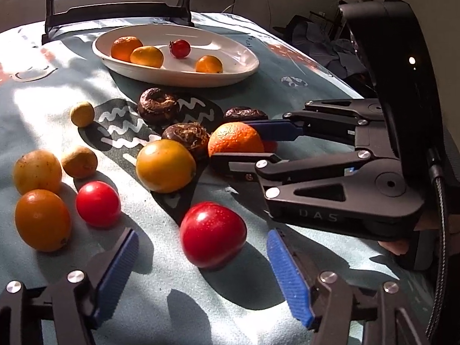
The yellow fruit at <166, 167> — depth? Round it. 15 centimeters.
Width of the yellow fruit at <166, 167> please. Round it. 4 centimeters.
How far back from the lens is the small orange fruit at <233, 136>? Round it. 17 centimeters.
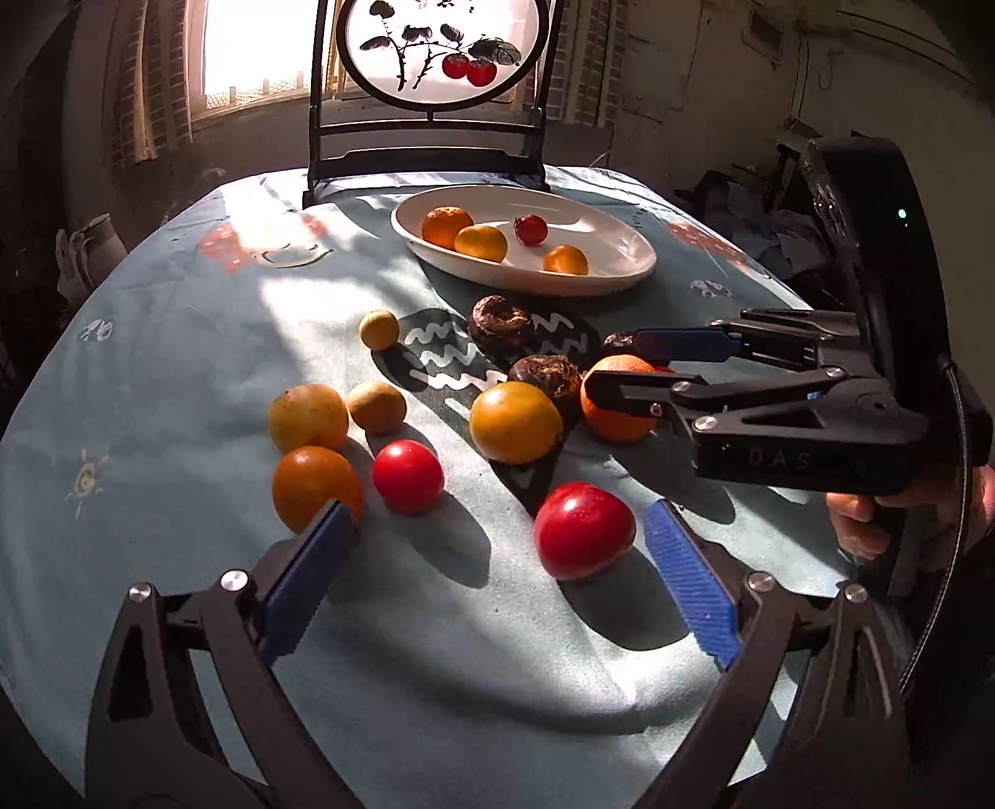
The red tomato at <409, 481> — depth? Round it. 15 centimeters.
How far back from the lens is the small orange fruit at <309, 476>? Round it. 13 centimeters.
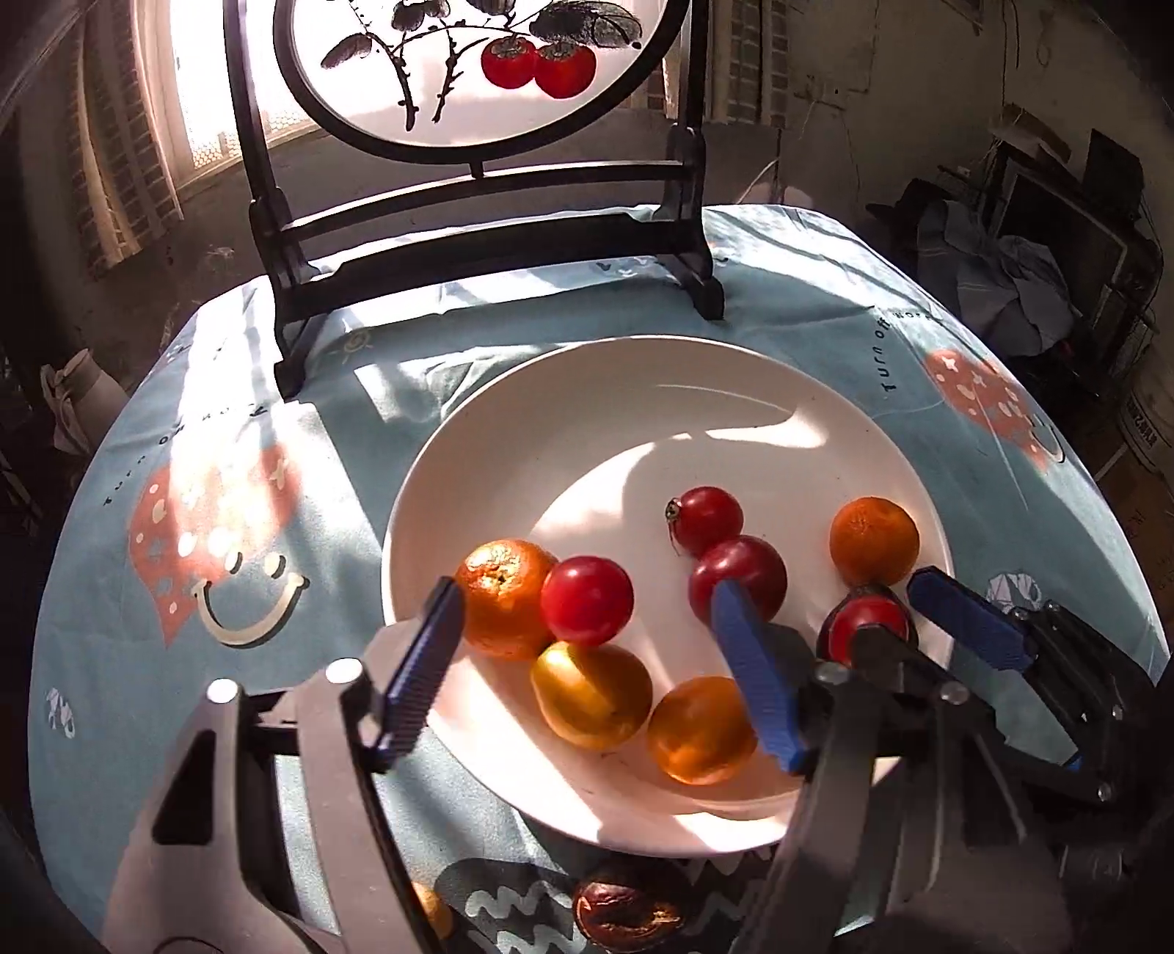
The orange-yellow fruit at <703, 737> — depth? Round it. 12 centimeters.
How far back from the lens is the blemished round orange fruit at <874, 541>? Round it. 16 centimeters.
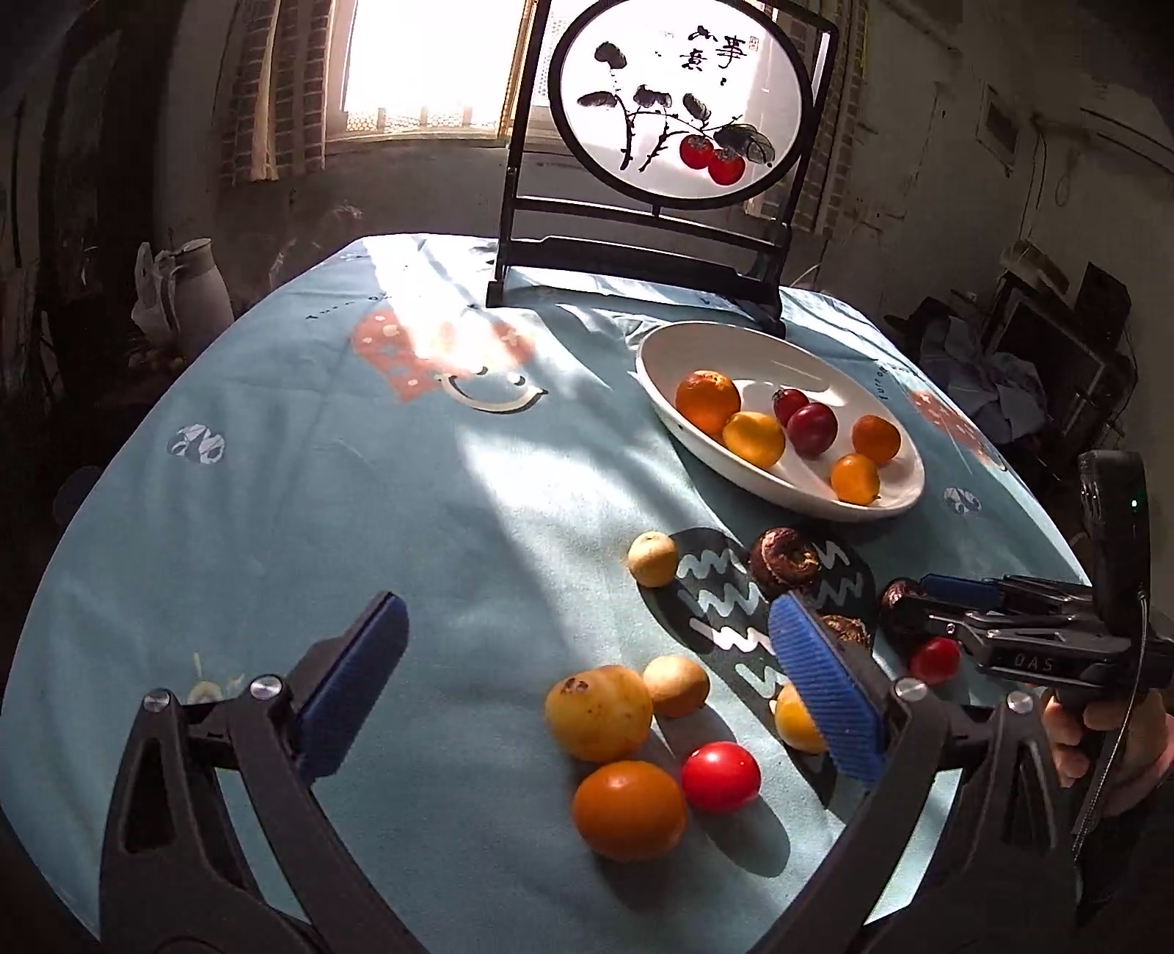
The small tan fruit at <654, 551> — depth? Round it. 21 centimeters.
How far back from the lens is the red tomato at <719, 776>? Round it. 13 centimeters.
